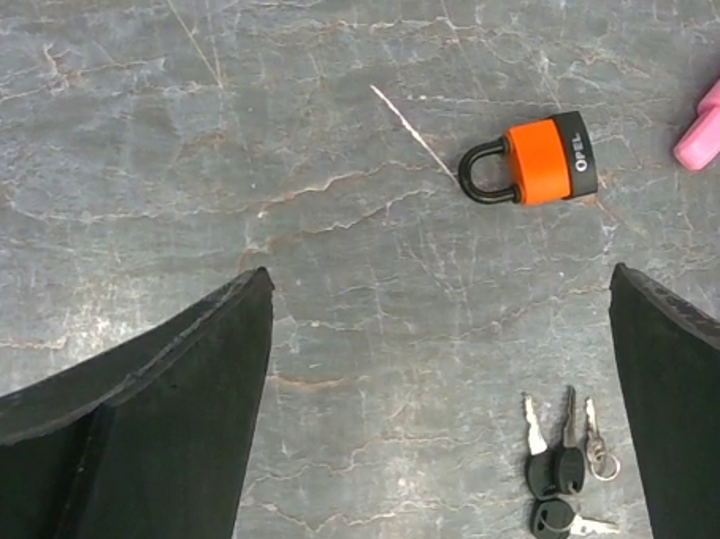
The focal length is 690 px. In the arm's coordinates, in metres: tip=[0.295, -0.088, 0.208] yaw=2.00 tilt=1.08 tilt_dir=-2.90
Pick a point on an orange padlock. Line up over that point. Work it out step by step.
Orange padlock: at (546, 146)
Spot straight below the gripper: (317, 304)
Error right in the picture ≈ 0.114 m
Error up in the picture ≈ 0.082 m
Picture right, in the arm's axes = (cos(yaw), sin(yaw)) = (cos(2.00), sin(2.00)) = (-0.416, 0.909)
Picture up, in the arm's axes = (-sin(yaw), cos(yaw)) = (-0.909, -0.416)
Move = error right · picture right + error up · picture up = 0.114 · (-0.416, 0.909) + 0.082 · (-0.909, -0.416) = (-0.122, 0.070) m
Target = tip + move = (0.295, -0.088) + (-0.122, 0.070) = (0.173, -0.018) m
Length of the move = √((-0.122)² + 0.070²) = 0.141 m
Lined up before the move (within 0.02 m)? 0.141 ≥ 0.02, so no
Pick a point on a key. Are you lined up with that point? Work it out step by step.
Key: at (568, 458)
Spot straight below the gripper: (317, 304)
Error right in the picture ≈ 0.131 m
Error up in the picture ≈ -0.080 m
Picture right, in the arm's axes = (cos(yaw), sin(yaw)) = (cos(2.00), sin(2.00)) = (-0.416, 0.909)
Picture up, in the arm's axes = (-sin(yaw), cos(yaw)) = (-0.909, -0.416)
Move = error right · picture right + error up · picture up = 0.131 · (-0.416, 0.909) + (-0.080) · (-0.909, -0.416) = (0.018, 0.152) m
Target = tip + move = (0.295, -0.088) + (0.018, 0.152) = (0.313, 0.064) m
Length of the move = √(0.018² + 0.152²) = 0.153 m
Lined up (within 0.02 m)? 0.153 ≥ 0.02, so no
